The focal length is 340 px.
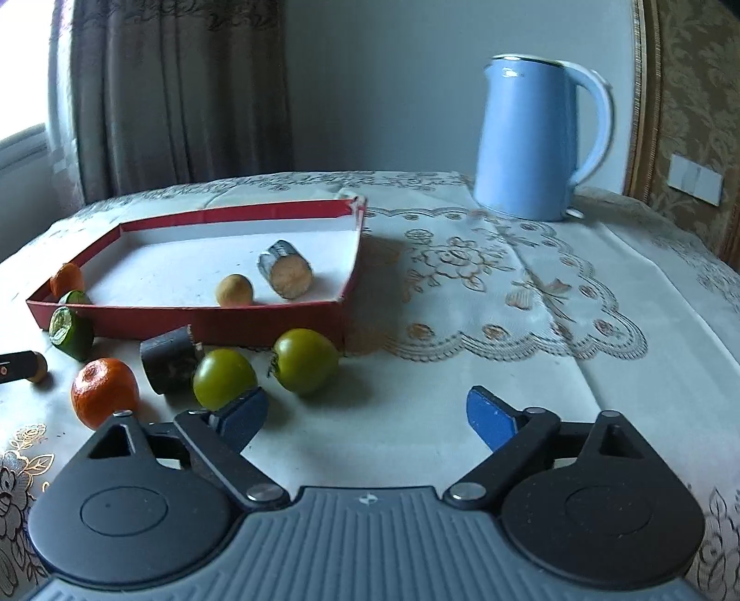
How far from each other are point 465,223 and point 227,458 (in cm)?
38.5

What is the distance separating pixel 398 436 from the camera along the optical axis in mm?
161

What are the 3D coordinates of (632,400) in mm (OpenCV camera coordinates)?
(165, 58, 163)

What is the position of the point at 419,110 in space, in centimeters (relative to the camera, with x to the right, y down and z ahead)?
(17.8, -66.6, 102.8)

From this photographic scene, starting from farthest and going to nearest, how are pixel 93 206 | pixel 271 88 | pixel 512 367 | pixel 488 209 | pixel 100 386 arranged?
pixel 271 88
pixel 93 206
pixel 488 209
pixel 512 367
pixel 100 386

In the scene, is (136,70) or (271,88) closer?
(136,70)

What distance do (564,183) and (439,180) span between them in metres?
0.228

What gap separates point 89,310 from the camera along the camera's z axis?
0.198 metres

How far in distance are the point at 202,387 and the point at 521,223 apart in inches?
15.81

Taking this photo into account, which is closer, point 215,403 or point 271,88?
point 215,403

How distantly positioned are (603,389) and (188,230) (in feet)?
1.390

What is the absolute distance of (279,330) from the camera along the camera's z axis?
0.201 meters

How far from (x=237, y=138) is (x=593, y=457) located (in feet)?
4.451

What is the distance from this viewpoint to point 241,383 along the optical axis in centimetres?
16.0

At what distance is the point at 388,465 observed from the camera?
14.7 centimetres

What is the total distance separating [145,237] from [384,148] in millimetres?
977

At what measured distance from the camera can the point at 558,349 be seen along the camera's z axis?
206mm

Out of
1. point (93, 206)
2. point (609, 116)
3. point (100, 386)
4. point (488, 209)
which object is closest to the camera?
point (100, 386)

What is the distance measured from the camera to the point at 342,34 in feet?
3.162

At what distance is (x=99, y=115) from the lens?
598 mm

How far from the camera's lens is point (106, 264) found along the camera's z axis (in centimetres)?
32.9

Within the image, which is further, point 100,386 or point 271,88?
point 271,88

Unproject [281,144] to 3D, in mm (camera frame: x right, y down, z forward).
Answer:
(-346, -663, 1272)
